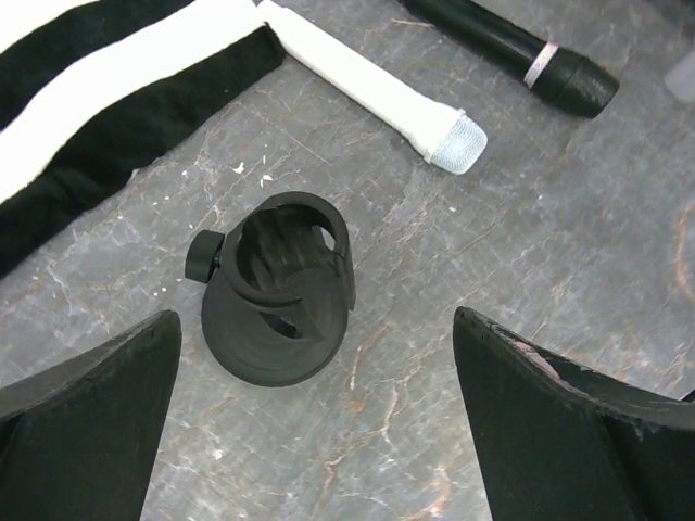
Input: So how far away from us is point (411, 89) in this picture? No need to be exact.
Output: Around 391 millimeters
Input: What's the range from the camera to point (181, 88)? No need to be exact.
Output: Around 374 millimeters
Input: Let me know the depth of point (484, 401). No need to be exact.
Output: Around 122 millimeters
